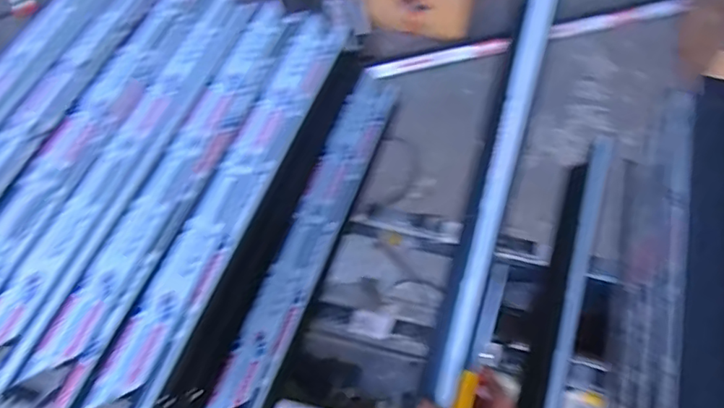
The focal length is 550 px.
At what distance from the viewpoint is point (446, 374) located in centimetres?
50.0

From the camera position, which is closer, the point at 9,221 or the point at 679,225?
the point at 679,225

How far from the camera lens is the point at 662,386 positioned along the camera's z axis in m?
0.520

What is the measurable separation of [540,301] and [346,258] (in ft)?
2.591

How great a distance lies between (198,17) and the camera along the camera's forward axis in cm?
80.7

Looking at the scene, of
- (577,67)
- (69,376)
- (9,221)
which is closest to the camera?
(69,376)

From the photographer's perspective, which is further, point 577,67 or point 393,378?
point 577,67

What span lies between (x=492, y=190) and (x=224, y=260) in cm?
30.4

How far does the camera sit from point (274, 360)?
0.673 m

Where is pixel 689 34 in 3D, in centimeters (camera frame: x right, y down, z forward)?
(116.0, -59.7, 187.3)

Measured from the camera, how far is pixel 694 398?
478mm

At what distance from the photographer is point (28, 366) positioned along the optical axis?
0.574m

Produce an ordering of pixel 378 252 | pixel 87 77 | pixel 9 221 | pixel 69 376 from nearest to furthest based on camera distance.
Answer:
pixel 69 376, pixel 9 221, pixel 87 77, pixel 378 252

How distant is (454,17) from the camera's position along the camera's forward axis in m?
1.966

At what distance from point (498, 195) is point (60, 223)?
1.612 ft

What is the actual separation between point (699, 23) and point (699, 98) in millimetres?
1522

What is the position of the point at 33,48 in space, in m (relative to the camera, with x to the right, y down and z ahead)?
(-0.429, -0.203, 0.785)

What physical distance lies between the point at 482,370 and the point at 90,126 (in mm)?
556

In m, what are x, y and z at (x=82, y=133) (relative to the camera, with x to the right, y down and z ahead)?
(-0.339, -0.084, 0.715)

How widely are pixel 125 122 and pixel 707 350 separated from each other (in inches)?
27.79

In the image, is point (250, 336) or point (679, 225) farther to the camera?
point (250, 336)

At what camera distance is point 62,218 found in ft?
2.166

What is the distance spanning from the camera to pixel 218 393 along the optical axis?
2.152 ft
